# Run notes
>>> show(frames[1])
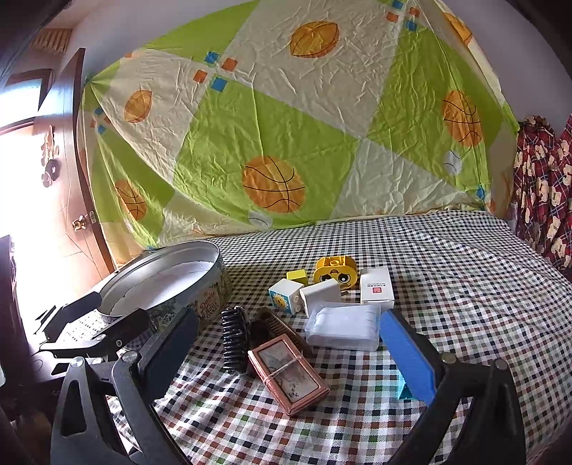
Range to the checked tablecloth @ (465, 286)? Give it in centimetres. ~23.3 cm
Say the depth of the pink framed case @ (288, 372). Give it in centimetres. ~16.8 cm
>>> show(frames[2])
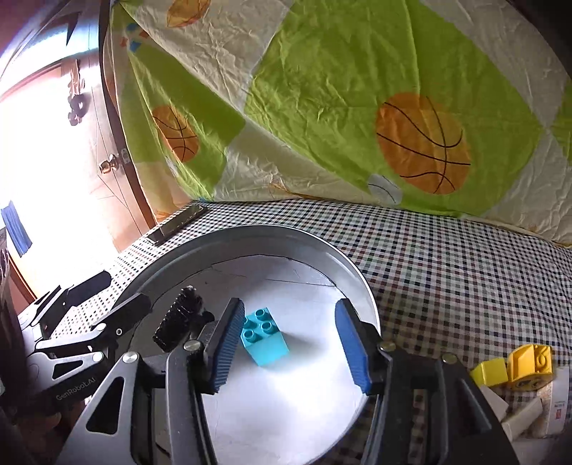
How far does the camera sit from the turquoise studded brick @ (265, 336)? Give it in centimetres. ~16.2 cm
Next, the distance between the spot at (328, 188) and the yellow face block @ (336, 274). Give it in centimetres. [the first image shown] ~29.1 cm
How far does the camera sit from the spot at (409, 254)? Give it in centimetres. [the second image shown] ~27.0 cm
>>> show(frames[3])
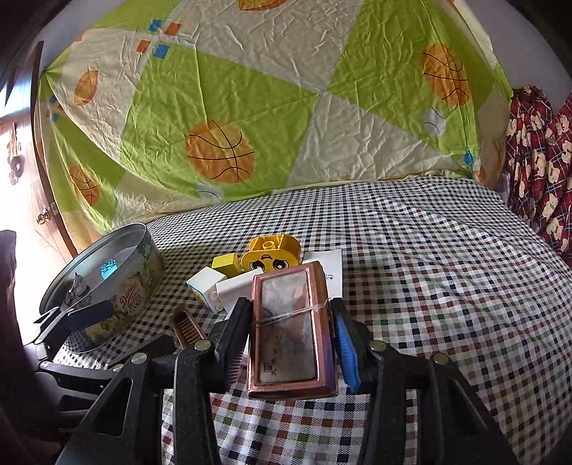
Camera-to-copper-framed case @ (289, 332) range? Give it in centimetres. ~9.9 cm
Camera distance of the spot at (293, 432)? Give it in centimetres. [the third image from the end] ~13.1 cm
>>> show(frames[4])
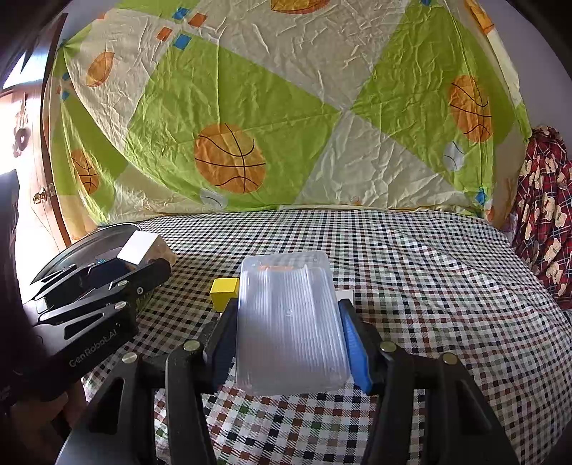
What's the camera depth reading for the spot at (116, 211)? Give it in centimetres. ~50.2 cm
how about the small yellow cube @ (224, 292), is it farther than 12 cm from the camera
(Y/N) Y
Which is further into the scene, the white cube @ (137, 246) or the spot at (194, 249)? the spot at (194, 249)
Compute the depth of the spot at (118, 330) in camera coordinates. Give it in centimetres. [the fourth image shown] ~7.7 cm
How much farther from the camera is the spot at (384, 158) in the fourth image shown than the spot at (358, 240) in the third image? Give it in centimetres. 10.3 cm
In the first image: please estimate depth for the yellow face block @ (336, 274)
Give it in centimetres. ~29.7 cm
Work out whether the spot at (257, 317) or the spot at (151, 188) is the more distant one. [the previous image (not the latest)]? the spot at (151, 188)
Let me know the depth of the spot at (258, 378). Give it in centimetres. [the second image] ~16.8 cm
